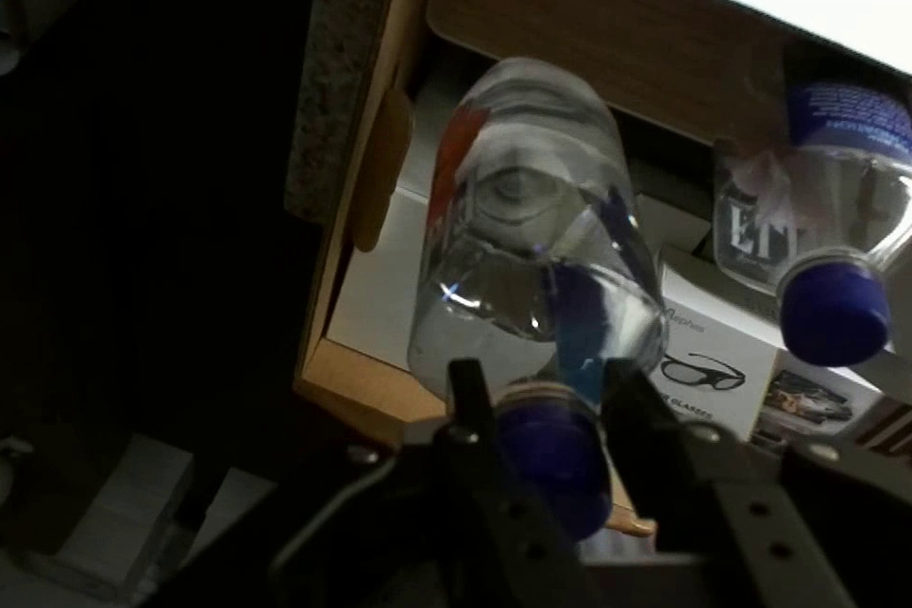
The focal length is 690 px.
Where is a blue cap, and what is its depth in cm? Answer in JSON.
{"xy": [832, 300], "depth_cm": 21.5}
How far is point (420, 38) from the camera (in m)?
0.373
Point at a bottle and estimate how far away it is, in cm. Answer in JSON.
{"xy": [828, 201], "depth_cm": 23.2}
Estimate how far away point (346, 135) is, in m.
0.626
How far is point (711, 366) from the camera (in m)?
0.407
